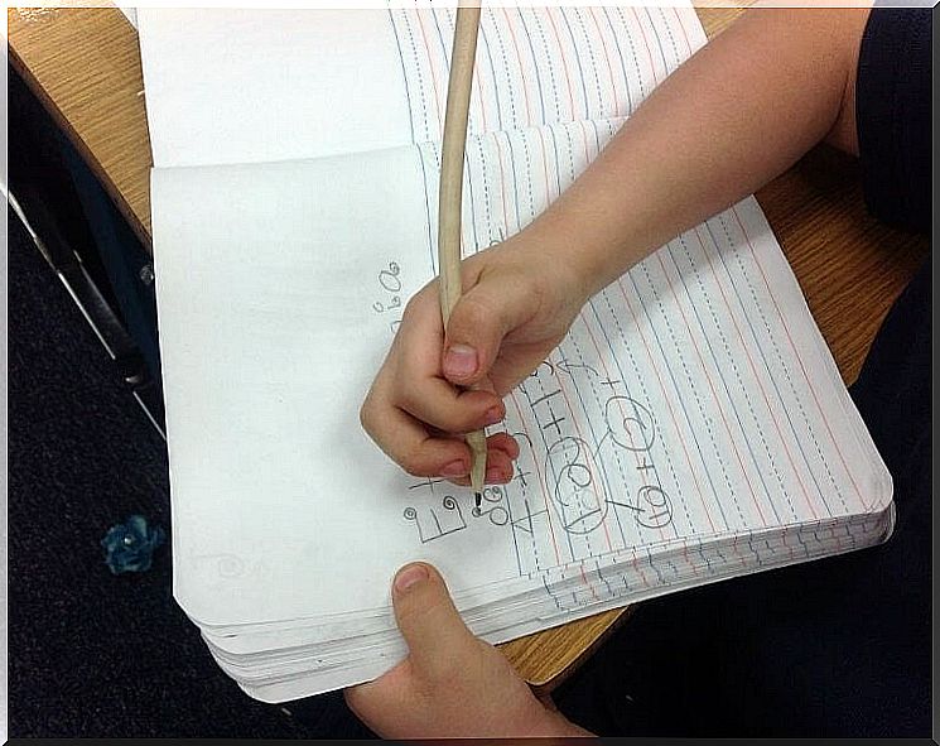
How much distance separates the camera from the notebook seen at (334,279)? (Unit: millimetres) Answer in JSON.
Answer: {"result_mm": 556}
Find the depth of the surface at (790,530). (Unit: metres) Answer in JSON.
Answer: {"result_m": 0.54}
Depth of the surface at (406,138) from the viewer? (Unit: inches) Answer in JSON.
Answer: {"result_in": 23}
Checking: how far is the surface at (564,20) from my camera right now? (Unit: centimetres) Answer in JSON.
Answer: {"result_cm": 63}
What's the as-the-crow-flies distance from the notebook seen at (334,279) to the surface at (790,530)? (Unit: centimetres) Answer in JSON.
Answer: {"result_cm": 18}
